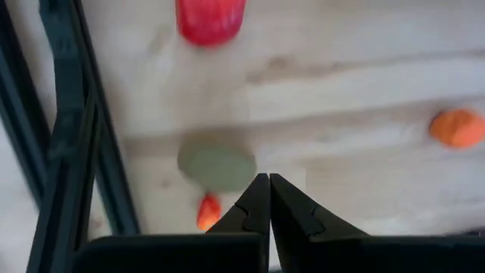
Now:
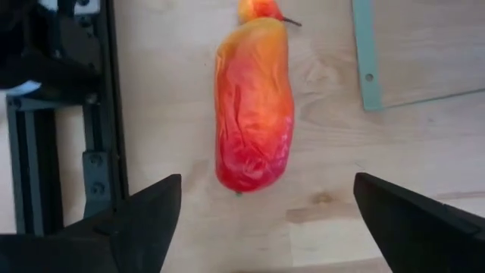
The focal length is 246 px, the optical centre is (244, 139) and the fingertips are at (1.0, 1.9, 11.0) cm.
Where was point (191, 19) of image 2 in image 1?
out of view
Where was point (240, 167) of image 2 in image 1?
[200, 23]
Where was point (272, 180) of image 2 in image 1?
[230, 37]
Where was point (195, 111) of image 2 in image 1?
out of view
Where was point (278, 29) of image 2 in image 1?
out of view
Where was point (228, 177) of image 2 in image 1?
[190, 33]
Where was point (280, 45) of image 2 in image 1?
out of view
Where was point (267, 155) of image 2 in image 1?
[224, 10]
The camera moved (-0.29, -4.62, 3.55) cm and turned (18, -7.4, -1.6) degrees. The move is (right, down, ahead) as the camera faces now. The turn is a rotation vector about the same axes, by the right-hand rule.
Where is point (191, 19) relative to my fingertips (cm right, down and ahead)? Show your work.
Same point in image 1: out of view, so can't triangulate
Estimated depth ≈ 20.8 cm
Right of the camera = (x − centre x) × depth / focal length = (191 − 244) × 20.8 / 246 = -4.5 cm
Down from the camera = (y − centre y) × depth / focal length = (19 − 139) × 20.8 / 246 = -10.1 cm
Offset = (right, down, depth) − fingertips = (-4.5, -10.1, 20.8) − (1.0, 1.9, 11.0) = (-5.5, -12.0, 9.8) cm
Between the fingers? no
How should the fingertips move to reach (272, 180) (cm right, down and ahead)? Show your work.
Same point in image 1: (230, 37)
Lens distortion: small
Without the rotation = (230, 37) rotated by (-18, 7.4, 1.6) degrees = (264, 120)
Shift in y = 120 − 180 = -60 px
Pixels from centre = 120 − 139 = -19 px
Depth = (focal length × move down − pixels from centre × move ahead) / shift = (246 × (-4.62) − (-19) × 3.55) / (-60) = (-1136.52 − (-67.45)) / (-60) = -1069.07 / (-60) = 17.8 cm
Right of the camera = (x − centre x) × depth / focal length = (272 − 244) × 17.8 / 246 = 2.0 cm
Down from the camera = (y − centre y) × depth / focal length = (180 − 139) × 17.8 / 246 = 3.0 cm
Offset = (right, down, depth) − fingertips = (2.0, 3.0, 17.8) − (1.0, 1.9, 11.0) = (1.0, 1.1, 6.8) cm
Between the fingers? no
